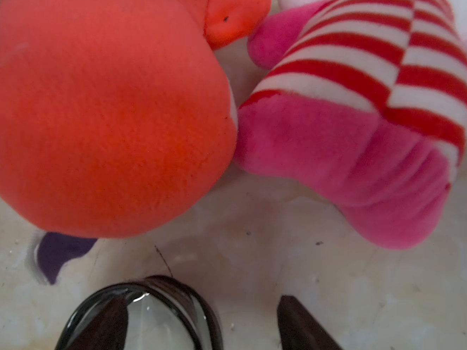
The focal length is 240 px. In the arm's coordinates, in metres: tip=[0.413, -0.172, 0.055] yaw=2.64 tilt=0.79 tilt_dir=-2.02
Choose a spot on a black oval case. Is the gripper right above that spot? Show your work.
Black oval case: pixel (171, 332)
Spot straight below the gripper: (205, 294)
Gap right in the image: about -0.019 m
Gap up in the image: about -0.019 m
Image right, in the arm's axes = (cos(yaw), sin(yaw)) = (cos(2.64), sin(2.64)) = (-0.877, 0.481)
Image up, in the arm's axes = (-sin(yaw), cos(yaw)) = (-0.481, -0.877)
Move = gap right * image right + gap up * image up = -0.019 * (-0.877, 0.481) + (-0.019) * (-0.481, -0.877) = (0.026, 0.008) m
Goal = tip + move = (0.413, -0.172) + (0.026, 0.008) = (0.439, -0.164) m
Distance to move = sqrt(0.026^2 + 0.008^2) = 0.027 m
Lined up (within 0.02 m)? 0.027 >= 0.02, so no
